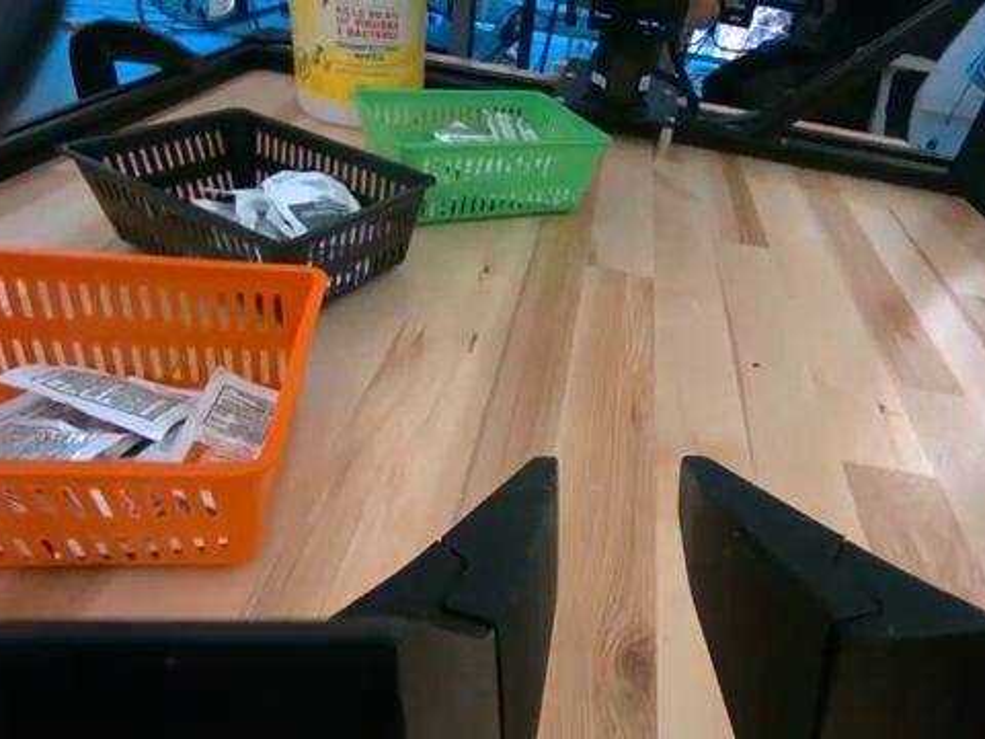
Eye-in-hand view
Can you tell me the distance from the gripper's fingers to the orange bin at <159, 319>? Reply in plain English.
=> Something like 234 mm.
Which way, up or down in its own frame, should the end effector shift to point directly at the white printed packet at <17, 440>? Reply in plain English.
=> To aim directly at the white printed packet at <17, 440>, the end effector must shift, in its own frame, down.
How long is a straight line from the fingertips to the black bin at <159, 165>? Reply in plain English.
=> I'd put it at 387 mm.
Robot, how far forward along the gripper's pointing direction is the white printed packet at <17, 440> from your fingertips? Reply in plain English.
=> Close to 107 mm.
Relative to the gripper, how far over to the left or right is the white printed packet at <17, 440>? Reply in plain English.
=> For the white printed packet at <17, 440>: 197 mm left.
